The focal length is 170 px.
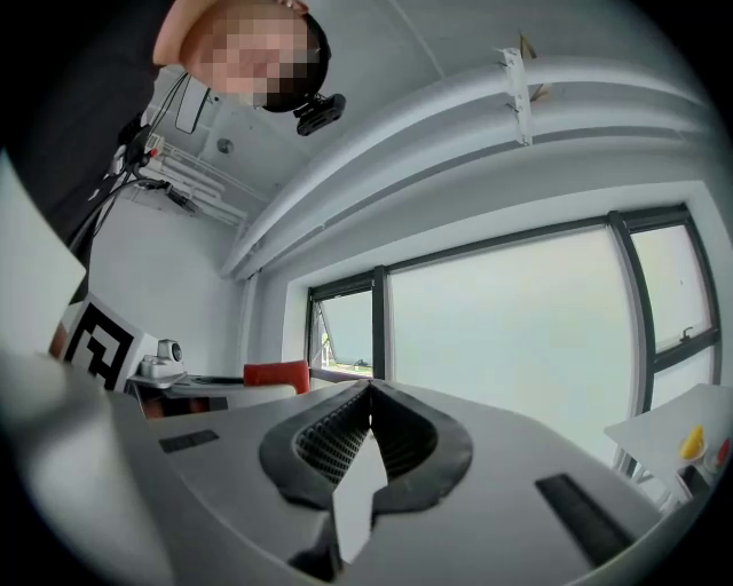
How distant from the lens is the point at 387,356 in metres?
1.150

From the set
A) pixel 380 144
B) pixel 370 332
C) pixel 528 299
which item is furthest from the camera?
pixel 370 332

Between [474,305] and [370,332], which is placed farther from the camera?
[370,332]

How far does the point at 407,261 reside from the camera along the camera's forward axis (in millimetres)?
1214

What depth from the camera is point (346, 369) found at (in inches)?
65.67

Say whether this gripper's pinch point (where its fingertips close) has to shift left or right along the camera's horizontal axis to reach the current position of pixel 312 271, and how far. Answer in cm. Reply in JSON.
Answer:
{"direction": "left", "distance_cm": 46.8}

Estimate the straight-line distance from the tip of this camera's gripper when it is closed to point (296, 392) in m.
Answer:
0.075

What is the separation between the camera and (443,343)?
3.339ft

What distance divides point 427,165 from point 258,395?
940 millimetres

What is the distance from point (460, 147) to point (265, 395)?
0.959 m

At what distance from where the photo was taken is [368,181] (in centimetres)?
77.5

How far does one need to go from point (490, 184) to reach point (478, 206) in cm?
15.0

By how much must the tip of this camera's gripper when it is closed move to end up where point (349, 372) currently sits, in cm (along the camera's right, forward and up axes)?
(-17.6, 147.9, -72.2)

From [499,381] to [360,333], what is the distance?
44.71 inches

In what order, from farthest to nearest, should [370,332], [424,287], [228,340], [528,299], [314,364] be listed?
[228,340] > [314,364] > [370,332] > [424,287] > [528,299]

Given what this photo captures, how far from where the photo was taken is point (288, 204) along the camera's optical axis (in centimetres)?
89.9

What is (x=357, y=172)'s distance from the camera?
0.783 meters

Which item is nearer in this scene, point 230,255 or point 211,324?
point 230,255

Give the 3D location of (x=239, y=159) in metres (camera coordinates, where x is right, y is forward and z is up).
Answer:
(-1.615, 1.554, 1.669)

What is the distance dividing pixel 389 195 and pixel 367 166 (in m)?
0.224

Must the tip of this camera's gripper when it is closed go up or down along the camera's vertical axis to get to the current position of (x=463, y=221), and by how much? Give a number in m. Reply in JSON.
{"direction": "up", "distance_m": 0.406}

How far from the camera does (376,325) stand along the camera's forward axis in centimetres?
122.8

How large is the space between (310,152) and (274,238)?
1.245 metres

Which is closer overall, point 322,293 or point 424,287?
point 424,287

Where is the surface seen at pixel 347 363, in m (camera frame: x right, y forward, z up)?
(-0.215, 1.681, -0.720)

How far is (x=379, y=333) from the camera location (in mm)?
1200

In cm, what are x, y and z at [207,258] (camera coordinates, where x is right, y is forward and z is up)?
(-210.8, 177.0, 45.3)
